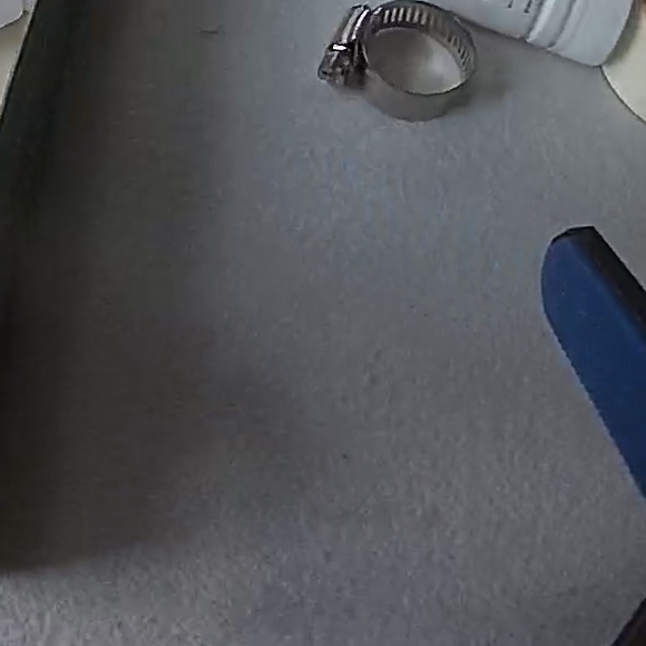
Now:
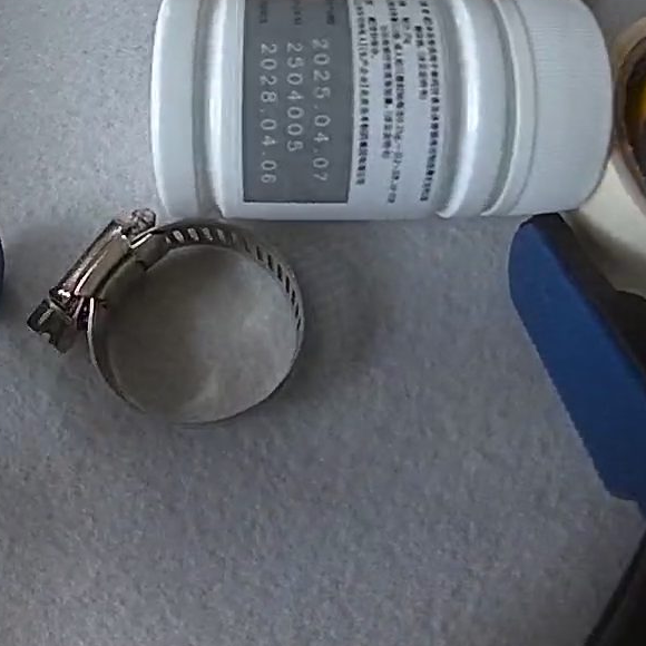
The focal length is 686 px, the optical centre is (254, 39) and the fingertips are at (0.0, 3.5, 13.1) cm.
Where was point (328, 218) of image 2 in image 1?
[477, 20]
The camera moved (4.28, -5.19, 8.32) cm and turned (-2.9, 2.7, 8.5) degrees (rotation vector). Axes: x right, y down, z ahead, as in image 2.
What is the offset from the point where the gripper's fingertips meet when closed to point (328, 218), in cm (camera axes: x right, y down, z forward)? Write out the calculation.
Same point in image 1: (477, 20)
Lens distortion: small
Corrected for the turn = (477, 20) rotated by (2.9, -2.7, -8.5) degrees = (435, -44)
Shift in y = -44 - 218 = -262 px
Pixels from centre = -44 - 39 = -83 px
Depth = (focal length * move down - pixels from centre * move ahead) / shift = (686 * (-5.19) - (-83) * 8.32) / (-262) = (-3560.34 - (-690.56)) / (-262) = -2869.78 / (-262) = 11.0 cm
Right of the camera = (x - centre x) * depth / focal length = (328 - 254) * 11.0 / 686 = 1.2 cm
Down from the camera = (y - centre y) * depth / focal length = (218 - 39) * 11.0 / 686 = 2.9 cm
Offset = (right, down, depth) - fingertips = (1.2, 2.9, 11.0) - (0.0, 3.5, 13.1) = (1.2, -0.6, -2.1) cm
Would closing now pinch that exact spot? maybe
